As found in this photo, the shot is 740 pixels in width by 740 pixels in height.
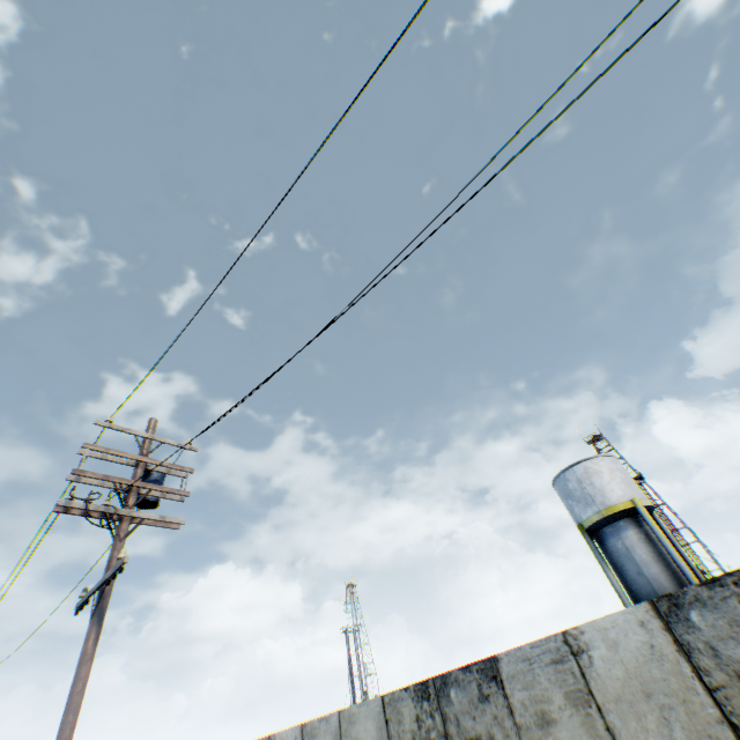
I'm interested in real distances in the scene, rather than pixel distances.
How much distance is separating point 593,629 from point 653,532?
18.4 metres

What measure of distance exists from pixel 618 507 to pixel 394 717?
18.7 m

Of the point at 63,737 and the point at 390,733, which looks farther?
the point at 390,733

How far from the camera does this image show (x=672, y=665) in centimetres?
433

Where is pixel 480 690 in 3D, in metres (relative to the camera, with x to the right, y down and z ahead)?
(1.68, 4.88, 5.63)

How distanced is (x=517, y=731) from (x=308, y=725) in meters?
4.73

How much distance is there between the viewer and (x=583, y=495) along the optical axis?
21.2m

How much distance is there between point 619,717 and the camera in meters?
4.47

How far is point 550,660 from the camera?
203 inches

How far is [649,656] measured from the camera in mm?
4496

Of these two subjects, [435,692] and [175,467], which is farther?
[175,467]

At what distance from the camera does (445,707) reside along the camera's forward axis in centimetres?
588

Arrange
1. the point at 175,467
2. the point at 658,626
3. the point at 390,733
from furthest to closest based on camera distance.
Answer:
the point at 175,467, the point at 390,733, the point at 658,626

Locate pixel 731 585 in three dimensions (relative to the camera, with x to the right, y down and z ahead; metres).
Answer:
(4.15, 2.48, 4.25)

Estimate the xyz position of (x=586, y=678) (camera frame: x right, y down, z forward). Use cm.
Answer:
(282, 401, 482)

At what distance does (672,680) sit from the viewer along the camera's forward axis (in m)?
4.28

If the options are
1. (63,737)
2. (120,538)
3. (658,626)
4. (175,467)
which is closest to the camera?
(658,626)

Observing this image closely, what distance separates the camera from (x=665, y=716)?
166 inches

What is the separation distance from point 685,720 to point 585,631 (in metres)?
1.13

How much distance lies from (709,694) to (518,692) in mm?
2269

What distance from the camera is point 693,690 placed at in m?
4.14

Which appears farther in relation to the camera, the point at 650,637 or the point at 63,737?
the point at 63,737

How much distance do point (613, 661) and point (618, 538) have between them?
61.4 feet
